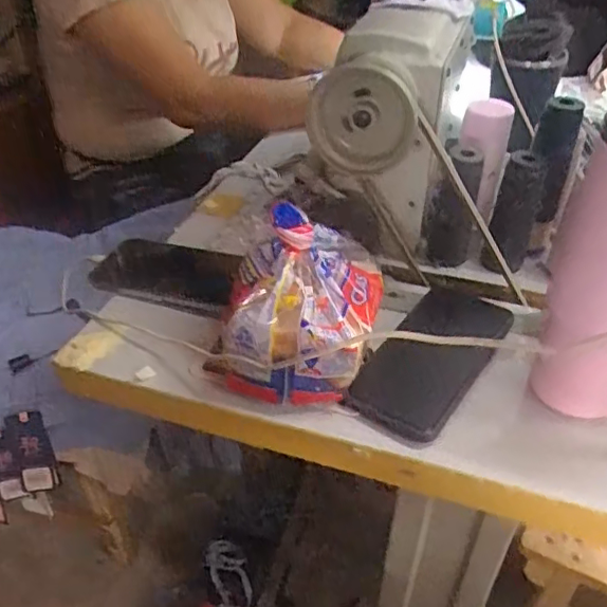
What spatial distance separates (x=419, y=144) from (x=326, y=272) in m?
0.158

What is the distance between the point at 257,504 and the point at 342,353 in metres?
0.890

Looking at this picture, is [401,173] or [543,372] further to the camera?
[401,173]

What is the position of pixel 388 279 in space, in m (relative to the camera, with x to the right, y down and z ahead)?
(0.084, -0.023, 0.591)

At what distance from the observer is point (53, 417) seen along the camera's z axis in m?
0.756

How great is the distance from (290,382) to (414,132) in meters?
0.229

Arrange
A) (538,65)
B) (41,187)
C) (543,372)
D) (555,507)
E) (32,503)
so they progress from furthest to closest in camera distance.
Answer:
(41,187) > (32,503) > (538,65) > (543,372) > (555,507)

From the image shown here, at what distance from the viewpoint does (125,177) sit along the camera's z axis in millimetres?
935

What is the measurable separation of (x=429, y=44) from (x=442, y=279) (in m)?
0.214

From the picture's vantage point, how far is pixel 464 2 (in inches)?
24.01

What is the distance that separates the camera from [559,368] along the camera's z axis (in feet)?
1.493

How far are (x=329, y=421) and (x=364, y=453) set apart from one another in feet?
0.116

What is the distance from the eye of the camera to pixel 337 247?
47.7cm

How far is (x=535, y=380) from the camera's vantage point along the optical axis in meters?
0.475

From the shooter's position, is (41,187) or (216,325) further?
(41,187)

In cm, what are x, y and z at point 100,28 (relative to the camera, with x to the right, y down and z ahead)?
(-22.6, -30.7, 67.2)

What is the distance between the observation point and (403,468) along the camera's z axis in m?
0.440

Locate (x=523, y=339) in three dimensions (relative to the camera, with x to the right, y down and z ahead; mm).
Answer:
(190, 31, 518)

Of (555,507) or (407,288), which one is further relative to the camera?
(407,288)

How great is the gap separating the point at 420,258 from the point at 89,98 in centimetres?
55.4

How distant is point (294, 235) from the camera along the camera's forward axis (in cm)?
44.4

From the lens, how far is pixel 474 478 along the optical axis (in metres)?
0.422

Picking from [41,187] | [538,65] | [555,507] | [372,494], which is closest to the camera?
[555,507]
